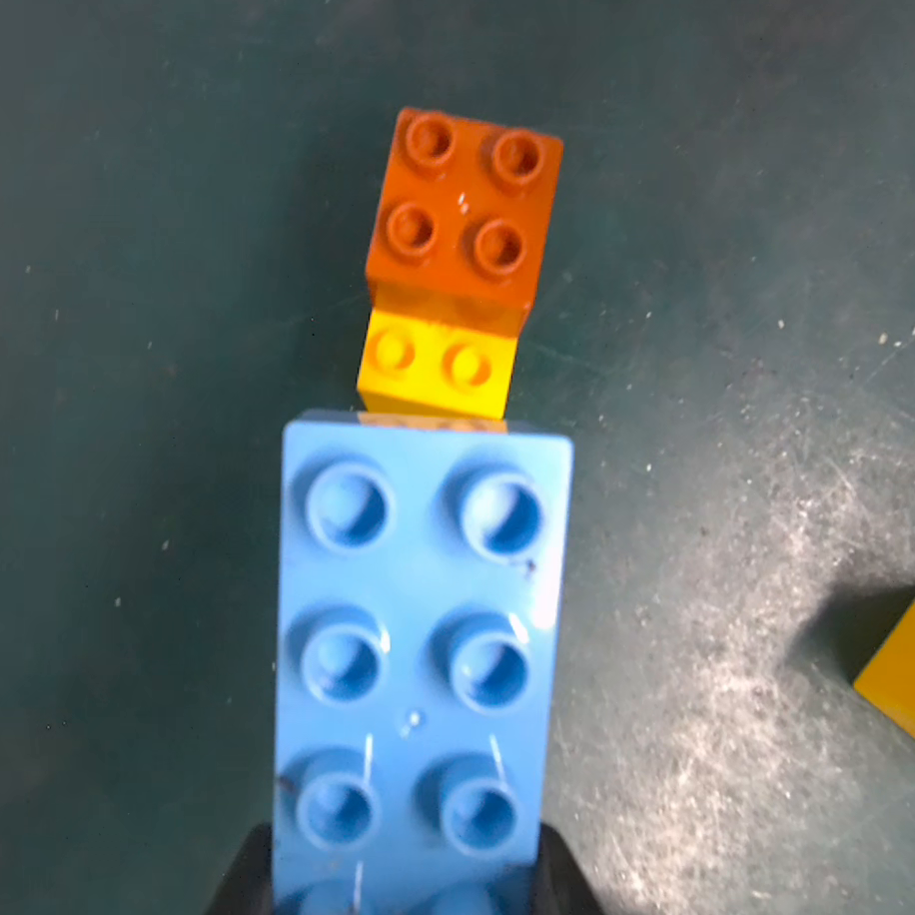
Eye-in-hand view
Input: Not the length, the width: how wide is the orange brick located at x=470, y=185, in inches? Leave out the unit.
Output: 1.2
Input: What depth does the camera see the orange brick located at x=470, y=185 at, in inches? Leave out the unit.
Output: 4.7
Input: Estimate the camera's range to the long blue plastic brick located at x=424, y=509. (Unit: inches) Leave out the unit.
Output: 3.0
